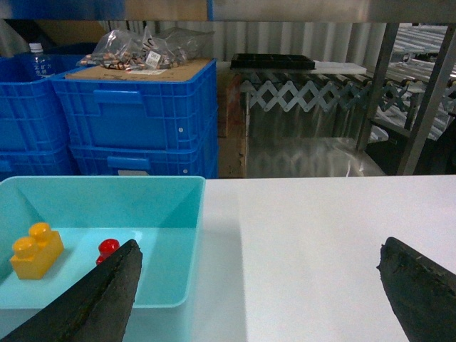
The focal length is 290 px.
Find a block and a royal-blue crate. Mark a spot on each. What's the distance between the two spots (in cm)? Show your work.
Block: pixel (37, 251), depth ≈ 39.0 cm
Royal-blue crate: pixel (50, 163), depth ≈ 67.2 cm
Gap across the image ≈ 21.0 cm
Depth gap = 67.2 - 39.0 = 28.2 cm
Straight-line distance = sqrt(gap across the image^2 + depth gap^2) = sqrt(21.0^2 + 28.2^2) = 35.2 cm
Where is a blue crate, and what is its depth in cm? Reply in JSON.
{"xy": [112, 114], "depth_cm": 64.1}
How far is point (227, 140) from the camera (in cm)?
109.3
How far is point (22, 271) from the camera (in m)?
0.387
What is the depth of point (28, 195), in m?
0.463
